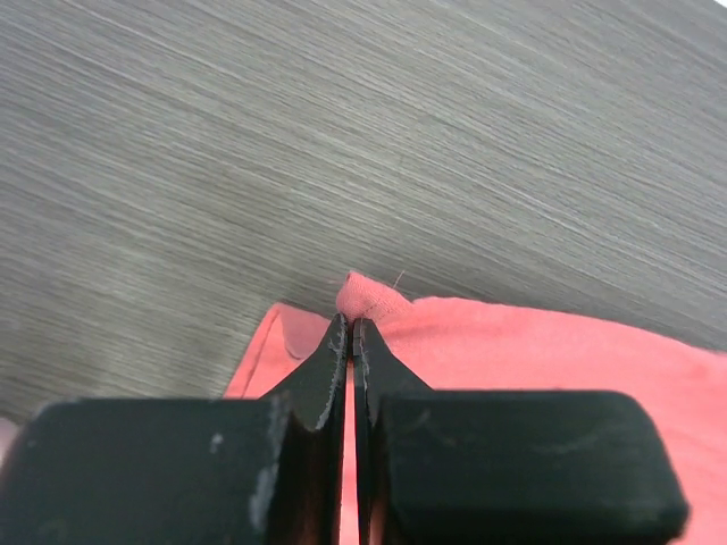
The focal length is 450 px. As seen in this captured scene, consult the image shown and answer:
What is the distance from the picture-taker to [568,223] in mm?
282

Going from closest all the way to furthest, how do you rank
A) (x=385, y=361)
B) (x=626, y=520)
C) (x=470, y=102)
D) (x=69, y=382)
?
1. (x=626, y=520)
2. (x=385, y=361)
3. (x=69, y=382)
4. (x=470, y=102)

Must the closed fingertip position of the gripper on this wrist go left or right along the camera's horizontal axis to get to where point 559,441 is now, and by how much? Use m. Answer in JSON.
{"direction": "right", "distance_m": 0.018}

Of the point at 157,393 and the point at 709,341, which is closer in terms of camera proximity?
the point at 157,393

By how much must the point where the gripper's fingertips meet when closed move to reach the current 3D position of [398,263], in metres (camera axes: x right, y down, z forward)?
(0.022, -0.024, 0.104)

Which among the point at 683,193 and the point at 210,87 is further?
the point at 683,193

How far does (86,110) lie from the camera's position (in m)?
0.225

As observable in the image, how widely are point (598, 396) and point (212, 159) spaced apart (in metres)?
0.235

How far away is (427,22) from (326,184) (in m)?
0.125

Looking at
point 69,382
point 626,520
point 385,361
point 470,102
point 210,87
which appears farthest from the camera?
point 470,102

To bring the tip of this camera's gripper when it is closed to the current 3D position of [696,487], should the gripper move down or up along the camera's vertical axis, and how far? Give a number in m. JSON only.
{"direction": "down", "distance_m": 0.117}

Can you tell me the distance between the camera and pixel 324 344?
0.391 feet

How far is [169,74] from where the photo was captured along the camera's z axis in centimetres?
23.6

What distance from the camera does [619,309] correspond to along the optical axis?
283 millimetres

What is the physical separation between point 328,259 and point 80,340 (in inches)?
5.04

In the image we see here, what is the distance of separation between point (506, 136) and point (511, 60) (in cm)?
5.3

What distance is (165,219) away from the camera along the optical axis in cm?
22.7

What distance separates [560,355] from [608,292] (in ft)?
0.210

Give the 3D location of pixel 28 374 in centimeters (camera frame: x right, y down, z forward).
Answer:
(-15.7, 4.6, 20.6)

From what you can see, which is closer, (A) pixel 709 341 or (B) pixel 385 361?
(B) pixel 385 361

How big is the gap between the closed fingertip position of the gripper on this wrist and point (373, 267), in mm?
103

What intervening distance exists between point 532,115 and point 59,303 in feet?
0.947

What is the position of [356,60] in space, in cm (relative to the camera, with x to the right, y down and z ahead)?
(-0.5, -12.6, 26.1)

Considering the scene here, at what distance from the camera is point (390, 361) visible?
0.105 m

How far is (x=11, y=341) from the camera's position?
0.206 meters

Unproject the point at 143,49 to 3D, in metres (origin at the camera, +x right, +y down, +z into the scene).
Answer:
(-0.117, -0.120, 0.234)

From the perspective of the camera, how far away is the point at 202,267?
9.01 inches
